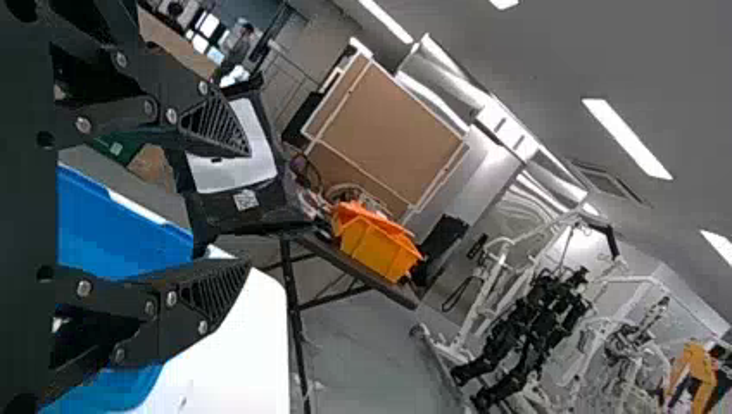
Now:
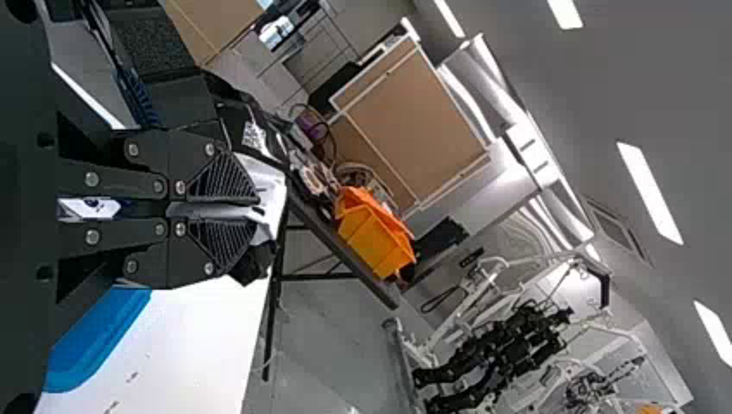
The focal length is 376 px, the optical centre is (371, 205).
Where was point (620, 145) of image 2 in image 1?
[586, 102]
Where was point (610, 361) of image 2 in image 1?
[638, 309]
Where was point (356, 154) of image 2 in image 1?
[340, 175]
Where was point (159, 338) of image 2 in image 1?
[201, 369]
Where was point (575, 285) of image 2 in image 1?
[581, 243]
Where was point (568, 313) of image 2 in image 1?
[583, 272]
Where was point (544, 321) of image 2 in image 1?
[563, 286]
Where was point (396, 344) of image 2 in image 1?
[427, 348]
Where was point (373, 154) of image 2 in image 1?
[356, 171]
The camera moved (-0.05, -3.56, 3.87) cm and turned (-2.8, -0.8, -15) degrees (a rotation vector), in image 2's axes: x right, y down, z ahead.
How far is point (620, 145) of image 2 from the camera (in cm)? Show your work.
In image 1: (586, 102)
Lens distortion: small
Without the rotation = (586, 102) rotated by (2.8, 0.8, 15) degrees = (618, 143)
Parallax in x = 618 − 620 = -2 px, too small to triangulate
Estimated depth ≈ 329.0 cm
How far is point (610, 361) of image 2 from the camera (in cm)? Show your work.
In image 1: (638, 309)
Lens distortion: small
Without the rotation = (638, 309) rotated by (2.8, 0.8, 15) degrees = (608, 356)
Parallax in y = 356 − 361 = -5 px, too small to triangulate
Estimated depth ≈ 532.1 cm
